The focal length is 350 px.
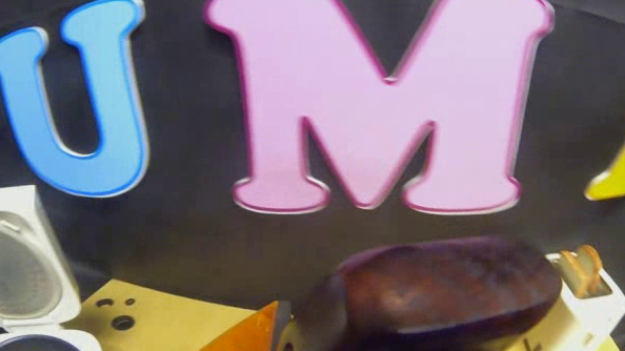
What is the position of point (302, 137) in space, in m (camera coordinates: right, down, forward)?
(-0.010, -0.046, 0.355)

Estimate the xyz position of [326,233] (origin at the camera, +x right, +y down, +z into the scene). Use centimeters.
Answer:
(1.9, 8.9, 44.8)

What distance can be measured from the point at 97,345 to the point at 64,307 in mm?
73

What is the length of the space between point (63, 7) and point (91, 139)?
0.209 meters

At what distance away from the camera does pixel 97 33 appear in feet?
1.006

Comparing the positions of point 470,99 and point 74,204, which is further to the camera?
point 74,204

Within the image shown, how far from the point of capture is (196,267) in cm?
54.4

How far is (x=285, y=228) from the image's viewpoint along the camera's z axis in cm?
44.6

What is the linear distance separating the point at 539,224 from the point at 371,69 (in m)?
0.371

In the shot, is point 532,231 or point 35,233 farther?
point 532,231

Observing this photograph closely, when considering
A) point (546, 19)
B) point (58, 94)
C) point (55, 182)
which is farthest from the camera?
point (55, 182)

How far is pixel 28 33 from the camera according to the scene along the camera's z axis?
0.288 metres

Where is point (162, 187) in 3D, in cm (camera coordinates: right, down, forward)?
(-20.2, 2.0, 42.6)

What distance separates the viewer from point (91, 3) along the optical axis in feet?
0.939

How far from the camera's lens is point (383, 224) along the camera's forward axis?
42.9 cm

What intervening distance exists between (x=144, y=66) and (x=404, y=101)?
0.945 feet

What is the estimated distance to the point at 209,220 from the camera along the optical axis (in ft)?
1.495

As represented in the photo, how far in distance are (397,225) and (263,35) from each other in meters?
0.306

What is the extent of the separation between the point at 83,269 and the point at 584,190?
100.4 centimetres

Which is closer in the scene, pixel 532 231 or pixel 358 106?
pixel 358 106

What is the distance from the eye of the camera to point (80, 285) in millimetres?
648

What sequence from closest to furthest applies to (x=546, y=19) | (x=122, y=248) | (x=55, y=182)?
(x=546, y=19)
(x=55, y=182)
(x=122, y=248)

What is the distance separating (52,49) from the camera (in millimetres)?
316
